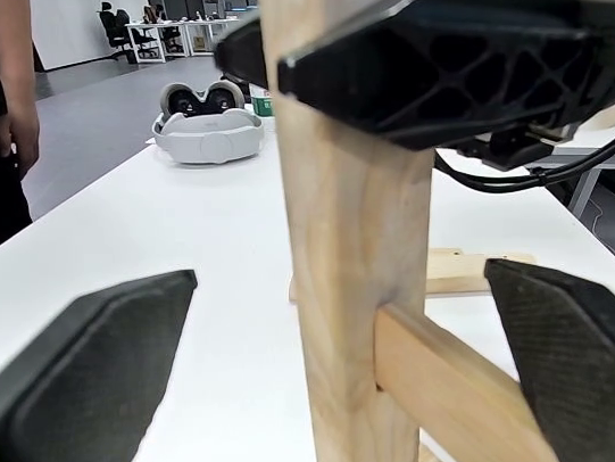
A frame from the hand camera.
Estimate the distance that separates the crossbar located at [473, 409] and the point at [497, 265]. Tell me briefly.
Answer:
About 3.8 cm apart.
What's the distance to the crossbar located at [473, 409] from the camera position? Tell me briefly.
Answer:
About 8.1 cm.
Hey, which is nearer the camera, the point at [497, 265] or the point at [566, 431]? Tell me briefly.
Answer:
The point at [566, 431] is in front.
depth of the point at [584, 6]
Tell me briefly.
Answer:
8.1 cm from the camera.
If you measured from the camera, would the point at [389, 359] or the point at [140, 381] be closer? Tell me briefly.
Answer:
The point at [140, 381] is closer to the camera.
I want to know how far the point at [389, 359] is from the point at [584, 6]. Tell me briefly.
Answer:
Close to 9.9 cm.
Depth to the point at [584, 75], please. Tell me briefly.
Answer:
Looks like 8.2 cm.
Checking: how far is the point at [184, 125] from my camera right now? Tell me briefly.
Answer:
Roughly 63.3 cm.
